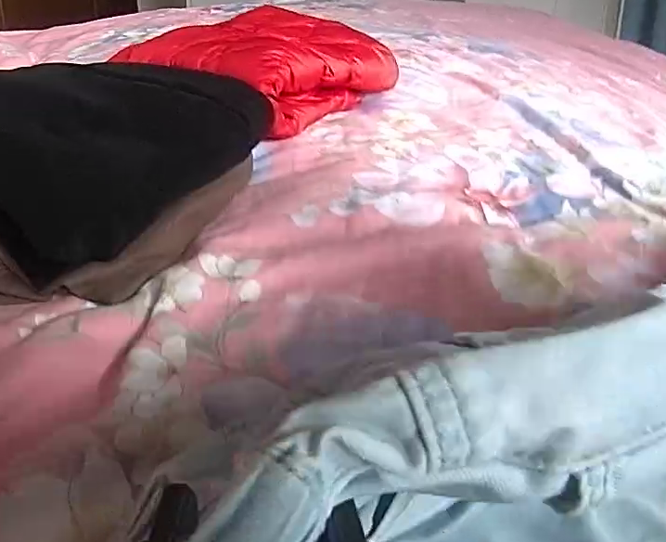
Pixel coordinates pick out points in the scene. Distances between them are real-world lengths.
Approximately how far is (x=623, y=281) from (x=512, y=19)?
1.179 m

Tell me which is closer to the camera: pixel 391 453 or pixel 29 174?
pixel 391 453

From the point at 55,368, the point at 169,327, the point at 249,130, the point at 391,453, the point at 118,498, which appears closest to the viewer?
the point at 391,453

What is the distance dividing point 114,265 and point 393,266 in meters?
0.169

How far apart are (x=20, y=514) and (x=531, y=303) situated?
11.49 inches

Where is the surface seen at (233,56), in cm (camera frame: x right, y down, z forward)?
(-8.2, -19.2, 47.2)

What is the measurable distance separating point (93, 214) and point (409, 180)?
0.249 meters

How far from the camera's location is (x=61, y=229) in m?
0.283

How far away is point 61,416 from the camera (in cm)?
23.1

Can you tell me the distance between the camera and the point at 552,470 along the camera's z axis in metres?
0.118

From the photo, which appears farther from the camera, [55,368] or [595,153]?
[595,153]

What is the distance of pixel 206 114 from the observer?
0.383 metres

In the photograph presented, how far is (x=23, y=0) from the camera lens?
264.0cm

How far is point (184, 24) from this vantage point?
3.596 ft

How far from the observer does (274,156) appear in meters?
0.482

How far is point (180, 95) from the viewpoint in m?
0.388

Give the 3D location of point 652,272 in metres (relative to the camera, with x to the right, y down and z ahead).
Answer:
(0.239, -0.007, 0.378)

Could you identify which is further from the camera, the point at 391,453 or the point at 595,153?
the point at 595,153

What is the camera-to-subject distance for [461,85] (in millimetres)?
658

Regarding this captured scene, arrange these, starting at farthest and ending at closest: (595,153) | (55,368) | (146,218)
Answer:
(595,153), (146,218), (55,368)

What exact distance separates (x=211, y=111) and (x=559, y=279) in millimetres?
262

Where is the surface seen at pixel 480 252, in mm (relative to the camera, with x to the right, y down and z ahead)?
(98, -14, 368)

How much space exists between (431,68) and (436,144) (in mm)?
227
